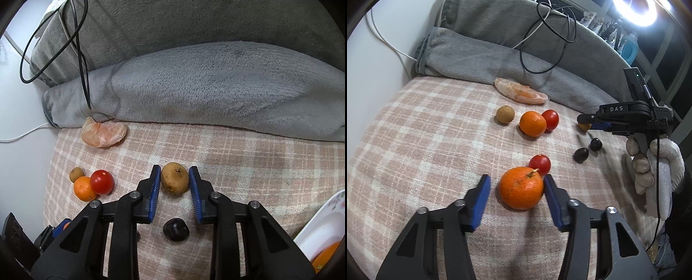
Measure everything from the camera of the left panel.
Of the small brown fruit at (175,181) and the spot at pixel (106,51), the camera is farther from the spot at pixel (106,51).
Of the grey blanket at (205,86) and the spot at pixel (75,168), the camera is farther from the spot at pixel (75,168).
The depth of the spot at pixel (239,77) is 9.2 cm.
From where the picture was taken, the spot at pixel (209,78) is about 10.0 cm away.
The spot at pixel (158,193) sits 9.8 cm from the camera.
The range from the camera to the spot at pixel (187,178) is 11.0 cm.
